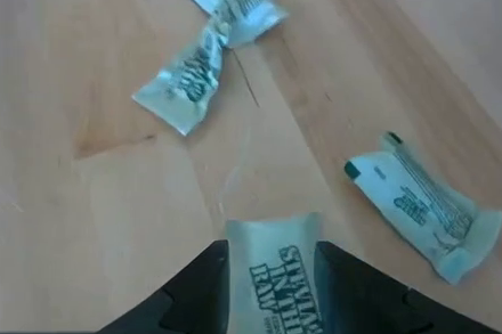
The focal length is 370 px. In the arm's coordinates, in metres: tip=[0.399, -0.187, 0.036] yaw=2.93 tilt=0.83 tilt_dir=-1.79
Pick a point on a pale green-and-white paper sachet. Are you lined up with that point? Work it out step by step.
Pale green-and-white paper sachet: pixel (277, 292)
Where the gripper would land, going straight down: (268, 274)
Error right in the picture ≈ 0.002 m
Error up in the picture ≈ -0.006 m
Picture right, in the arm's axes = (cos(yaw), sin(yaw)) = (cos(2.93), sin(2.93)) = (-0.978, 0.210)
Picture up, in the arm's axes = (-sin(yaw), cos(yaw)) = (-0.210, -0.978)
Move = error right × picture right + error up × picture up = 0.002 × (-0.978, 0.210) + (-0.006) × (-0.210, -0.978) = (-0.001, 0.006) m
Target = tip + move = (0.399, -0.187) + (-0.001, 0.006) = (0.398, -0.181) m
Length of the move = √((-0.001)² + 0.006²) = 0.006 m
Lined up (within 0.02 m)? 0.006 < 0.02, so yes
